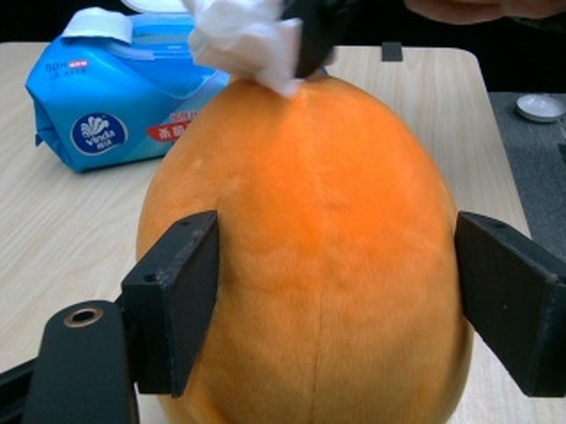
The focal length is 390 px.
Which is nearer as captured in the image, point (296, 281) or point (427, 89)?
point (296, 281)

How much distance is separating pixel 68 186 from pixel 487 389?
0.28 metres

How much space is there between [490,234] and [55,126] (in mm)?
269

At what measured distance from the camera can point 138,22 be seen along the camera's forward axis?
11.68 inches

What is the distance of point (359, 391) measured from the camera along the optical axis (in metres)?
0.08

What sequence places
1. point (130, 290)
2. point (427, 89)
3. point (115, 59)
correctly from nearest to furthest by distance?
point (130, 290), point (115, 59), point (427, 89)

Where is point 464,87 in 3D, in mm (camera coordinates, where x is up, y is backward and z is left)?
(112, -335, -163)

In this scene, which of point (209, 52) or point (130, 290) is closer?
point (130, 290)

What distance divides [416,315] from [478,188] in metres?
0.19

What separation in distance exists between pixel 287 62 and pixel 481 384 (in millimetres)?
148

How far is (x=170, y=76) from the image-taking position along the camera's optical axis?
259 mm

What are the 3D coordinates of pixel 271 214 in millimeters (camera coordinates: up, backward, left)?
(-1, -85, 2)

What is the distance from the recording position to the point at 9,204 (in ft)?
0.89

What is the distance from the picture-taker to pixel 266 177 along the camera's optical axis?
3.46 inches

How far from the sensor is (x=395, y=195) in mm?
87

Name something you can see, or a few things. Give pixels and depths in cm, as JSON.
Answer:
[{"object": "blue wipes pack", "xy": [117, 98], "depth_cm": 25.4}]

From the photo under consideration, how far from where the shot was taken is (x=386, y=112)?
10.4cm

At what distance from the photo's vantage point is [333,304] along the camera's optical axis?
0.08 metres
